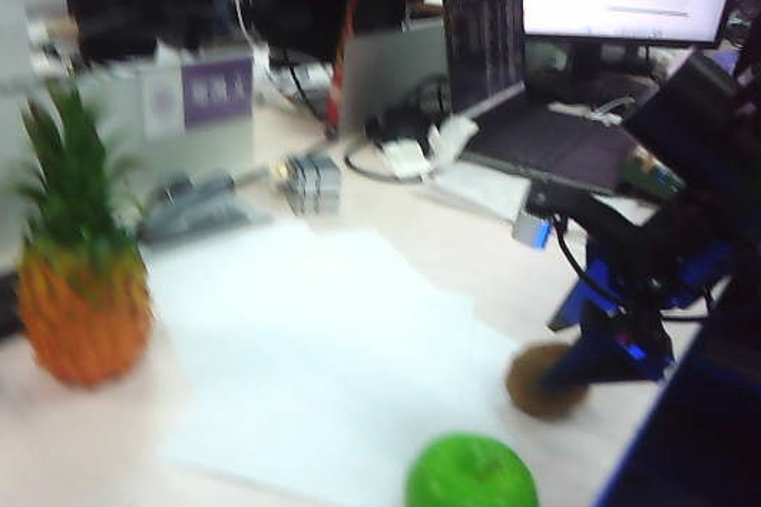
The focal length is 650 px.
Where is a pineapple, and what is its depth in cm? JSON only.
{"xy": [83, 297], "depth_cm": 48.0}
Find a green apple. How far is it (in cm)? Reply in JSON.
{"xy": [469, 494], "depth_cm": 36.7}
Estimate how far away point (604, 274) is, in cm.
44.7
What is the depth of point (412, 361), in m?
0.578
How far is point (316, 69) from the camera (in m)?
1.263
